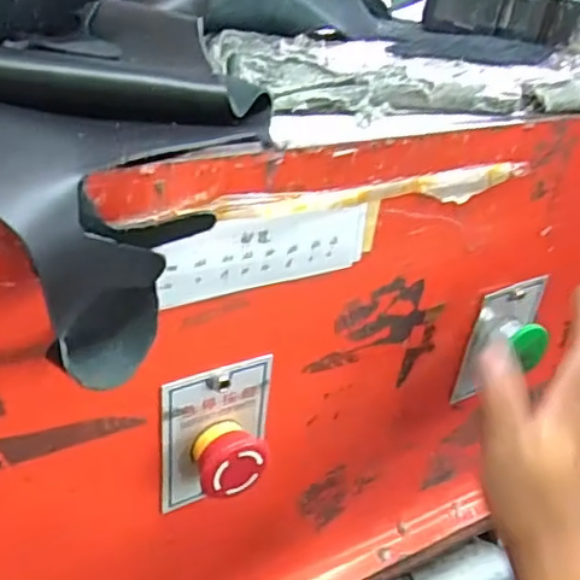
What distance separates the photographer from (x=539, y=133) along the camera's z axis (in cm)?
36.4

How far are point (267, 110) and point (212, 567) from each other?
0.288 metres

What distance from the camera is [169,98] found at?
0.953ft

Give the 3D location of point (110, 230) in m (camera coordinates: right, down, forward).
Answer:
(-0.065, -0.021, 0.247)

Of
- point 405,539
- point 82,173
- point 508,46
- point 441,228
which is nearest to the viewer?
point 82,173

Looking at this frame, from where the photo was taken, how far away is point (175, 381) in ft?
1.057

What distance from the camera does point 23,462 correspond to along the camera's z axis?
0.980ft

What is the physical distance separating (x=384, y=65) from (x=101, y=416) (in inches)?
8.87

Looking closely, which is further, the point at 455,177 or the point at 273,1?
the point at 273,1

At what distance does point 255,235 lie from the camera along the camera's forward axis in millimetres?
300

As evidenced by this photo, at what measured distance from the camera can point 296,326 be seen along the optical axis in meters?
0.347

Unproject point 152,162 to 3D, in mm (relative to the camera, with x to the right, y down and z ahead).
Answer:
(-51, -48, 257)

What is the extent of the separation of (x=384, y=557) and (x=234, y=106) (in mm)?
361

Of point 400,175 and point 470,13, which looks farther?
point 470,13

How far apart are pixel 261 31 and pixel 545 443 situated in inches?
10.96

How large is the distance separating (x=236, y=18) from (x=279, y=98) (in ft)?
0.310

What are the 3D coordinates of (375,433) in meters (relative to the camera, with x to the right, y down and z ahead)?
(0.056, 0.094, 0.442)

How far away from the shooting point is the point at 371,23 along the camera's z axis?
0.441 m

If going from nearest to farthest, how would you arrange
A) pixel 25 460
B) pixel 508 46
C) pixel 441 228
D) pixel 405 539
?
pixel 25 460 → pixel 441 228 → pixel 508 46 → pixel 405 539

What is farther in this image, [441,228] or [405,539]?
[405,539]

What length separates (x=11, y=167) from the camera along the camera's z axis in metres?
0.225

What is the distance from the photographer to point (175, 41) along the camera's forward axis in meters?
0.318

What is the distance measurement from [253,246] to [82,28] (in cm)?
13.1
